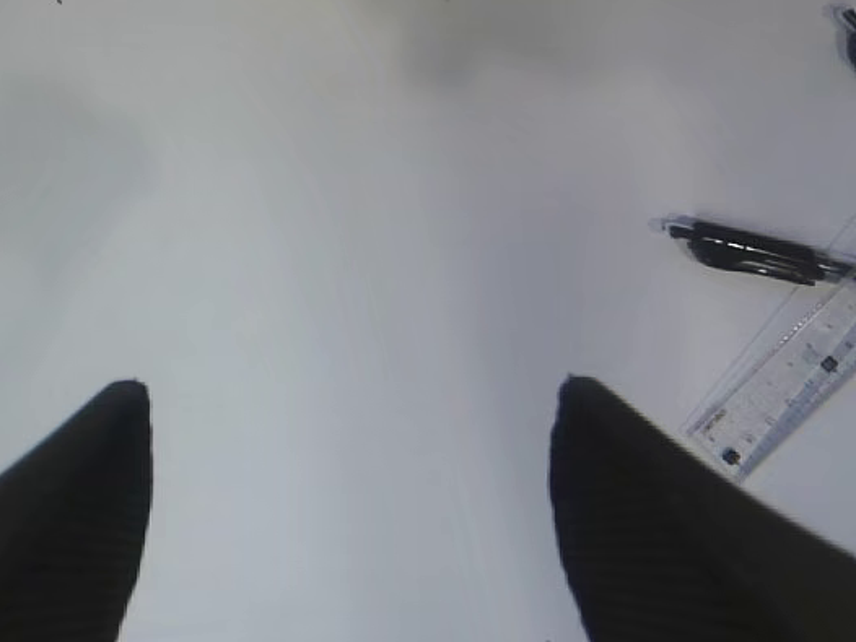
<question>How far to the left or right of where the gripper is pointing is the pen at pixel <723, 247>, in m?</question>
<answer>0.141 meters right</answer>
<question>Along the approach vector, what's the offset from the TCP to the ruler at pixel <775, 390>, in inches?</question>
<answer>6.5 inches</answer>
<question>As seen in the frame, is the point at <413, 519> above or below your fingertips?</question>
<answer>below</answer>
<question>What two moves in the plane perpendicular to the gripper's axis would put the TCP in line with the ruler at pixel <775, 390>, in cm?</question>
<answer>16.4 centimeters right, then 9.6 centimeters down</answer>
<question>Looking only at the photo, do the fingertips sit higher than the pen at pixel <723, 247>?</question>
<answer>no</answer>
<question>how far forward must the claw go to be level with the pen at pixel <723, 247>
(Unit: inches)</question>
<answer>7.0 inches</answer>
